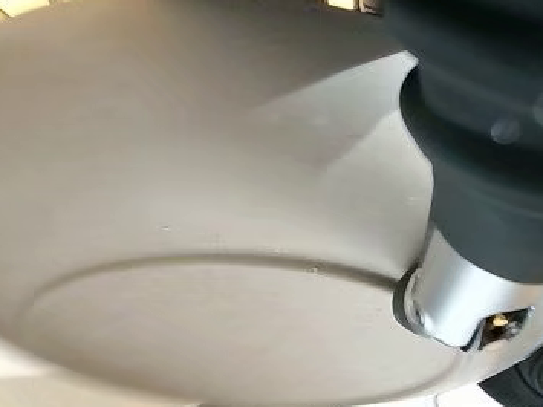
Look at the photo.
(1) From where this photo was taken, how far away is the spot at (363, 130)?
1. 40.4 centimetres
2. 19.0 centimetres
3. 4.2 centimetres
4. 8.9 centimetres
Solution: 4.
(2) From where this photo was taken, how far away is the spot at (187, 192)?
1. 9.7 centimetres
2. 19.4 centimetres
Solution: 1.
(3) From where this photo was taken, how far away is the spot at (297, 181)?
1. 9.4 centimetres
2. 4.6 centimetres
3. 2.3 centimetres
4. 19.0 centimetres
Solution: 1.
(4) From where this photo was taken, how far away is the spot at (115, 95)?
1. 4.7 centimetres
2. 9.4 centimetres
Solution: 2.
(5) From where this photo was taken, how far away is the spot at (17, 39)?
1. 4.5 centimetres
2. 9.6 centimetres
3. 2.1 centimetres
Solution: 2.
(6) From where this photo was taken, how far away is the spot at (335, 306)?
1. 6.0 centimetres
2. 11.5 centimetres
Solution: 2.
